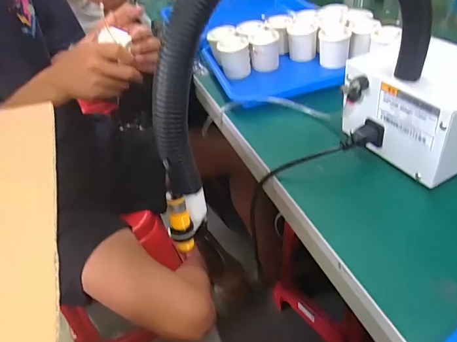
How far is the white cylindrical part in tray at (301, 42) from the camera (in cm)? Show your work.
Endpoints: (301, 22), (301, 62)
True span ≈ 7.6 cm
Apparent span = 62 − 22 = 40 px
Focal length ≈ 370 px
Distance = focal length × true span ÷ apparent span = 370 × 7.6 ÷ 40 = 70.3 cm
